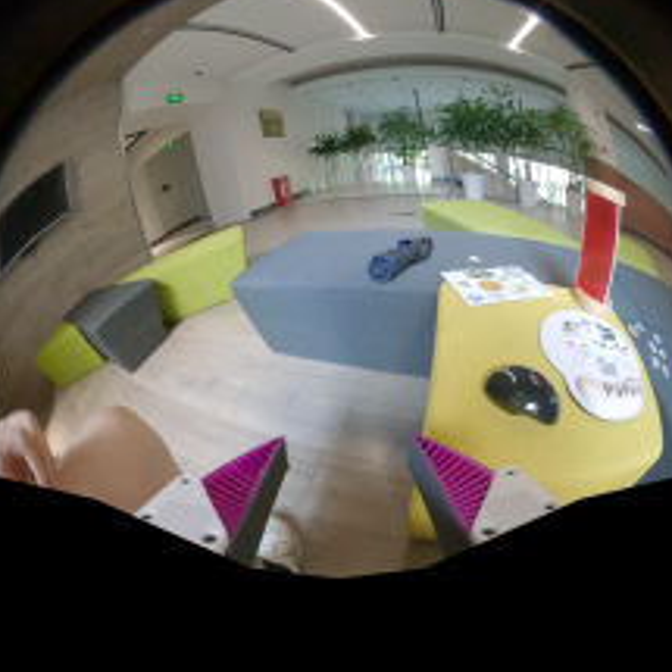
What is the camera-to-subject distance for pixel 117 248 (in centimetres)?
204.3

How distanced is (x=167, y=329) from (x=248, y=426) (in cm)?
104.8

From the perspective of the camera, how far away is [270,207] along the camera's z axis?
4.802 metres

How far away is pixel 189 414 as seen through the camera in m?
0.886

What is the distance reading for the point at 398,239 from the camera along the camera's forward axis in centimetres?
88.9

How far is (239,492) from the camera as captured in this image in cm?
9.0

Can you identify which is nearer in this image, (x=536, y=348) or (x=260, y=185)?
(x=536, y=348)

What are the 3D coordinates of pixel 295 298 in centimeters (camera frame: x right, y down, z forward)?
(-11.8, -10.9, 78.5)

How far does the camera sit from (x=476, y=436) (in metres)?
0.244

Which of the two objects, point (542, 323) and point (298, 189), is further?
point (298, 189)

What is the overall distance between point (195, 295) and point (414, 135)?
5707 mm

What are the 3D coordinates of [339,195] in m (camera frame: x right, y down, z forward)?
(0.056, -2.677, 4.733)

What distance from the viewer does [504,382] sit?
25.2 cm

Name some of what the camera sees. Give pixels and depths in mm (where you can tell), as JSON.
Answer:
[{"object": "white card", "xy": [492, 285], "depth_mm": 461}, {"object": "grey bench", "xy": [332, 301], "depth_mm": 733}, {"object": "dark mouse", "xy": [523, 392], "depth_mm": 230}, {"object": "yellow table", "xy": [489, 404], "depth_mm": 270}, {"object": "round white patterned disc", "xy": [598, 367]}]

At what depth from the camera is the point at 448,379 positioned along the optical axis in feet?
1.033

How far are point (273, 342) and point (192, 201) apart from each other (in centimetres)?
691.5

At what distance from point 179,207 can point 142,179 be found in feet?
4.654

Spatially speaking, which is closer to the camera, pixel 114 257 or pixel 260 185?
pixel 114 257
